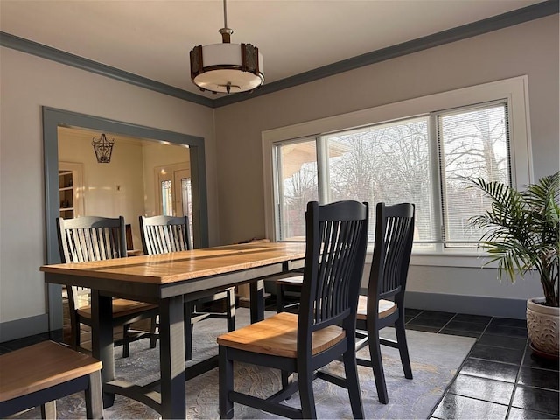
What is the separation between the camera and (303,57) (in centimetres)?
409

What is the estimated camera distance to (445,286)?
366 cm

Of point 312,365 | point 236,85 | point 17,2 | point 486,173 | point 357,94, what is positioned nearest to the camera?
point 312,365

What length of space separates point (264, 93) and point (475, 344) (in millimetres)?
3701

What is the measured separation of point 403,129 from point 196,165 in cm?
275

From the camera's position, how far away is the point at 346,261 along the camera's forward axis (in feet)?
5.40

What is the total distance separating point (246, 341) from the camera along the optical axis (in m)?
1.58

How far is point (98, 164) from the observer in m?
7.00

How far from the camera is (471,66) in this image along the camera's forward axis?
139 inches

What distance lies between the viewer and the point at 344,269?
1.66 metres

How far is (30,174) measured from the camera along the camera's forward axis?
138 inches

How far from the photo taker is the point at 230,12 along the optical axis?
3.12 meters

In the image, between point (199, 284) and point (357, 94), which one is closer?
point (199, 284)

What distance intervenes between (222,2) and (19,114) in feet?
6.95

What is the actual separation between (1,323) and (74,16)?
264cm

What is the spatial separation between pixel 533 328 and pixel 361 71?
296 centimetres

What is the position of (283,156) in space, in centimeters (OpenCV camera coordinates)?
(5, -70, 492)

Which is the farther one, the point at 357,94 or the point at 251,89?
the point at 357,94

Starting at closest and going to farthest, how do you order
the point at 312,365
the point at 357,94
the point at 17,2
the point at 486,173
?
the point at 312,365
the point at 17,2
the point at 486,173
the point at 357,94

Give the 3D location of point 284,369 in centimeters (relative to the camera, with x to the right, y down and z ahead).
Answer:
(2, 63, 151)

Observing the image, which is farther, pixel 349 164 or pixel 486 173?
pixel 349 164

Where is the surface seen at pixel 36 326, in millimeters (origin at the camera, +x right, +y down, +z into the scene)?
(-2200, 1055, 3438)

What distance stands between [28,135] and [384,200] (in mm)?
3537
